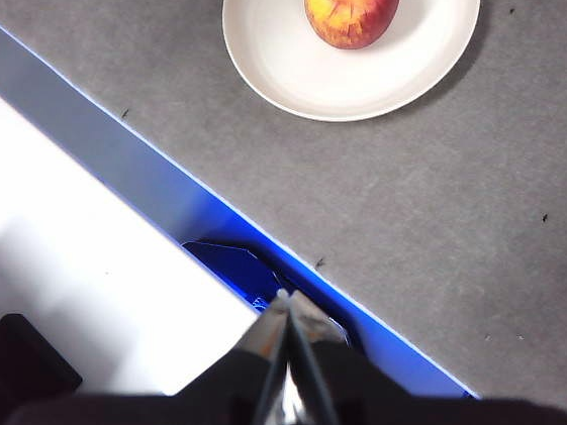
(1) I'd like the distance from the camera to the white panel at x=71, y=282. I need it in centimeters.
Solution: 37.9 cm.
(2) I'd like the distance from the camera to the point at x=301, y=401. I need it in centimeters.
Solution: 10.5 cm.
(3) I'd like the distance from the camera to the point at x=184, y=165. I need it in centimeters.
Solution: 38.6 cm.
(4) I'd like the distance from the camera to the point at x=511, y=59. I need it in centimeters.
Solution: 35.0 cm.
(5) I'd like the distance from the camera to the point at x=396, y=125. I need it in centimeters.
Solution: 35.8 cm.
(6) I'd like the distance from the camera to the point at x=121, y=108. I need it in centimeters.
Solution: 40.8 cm.
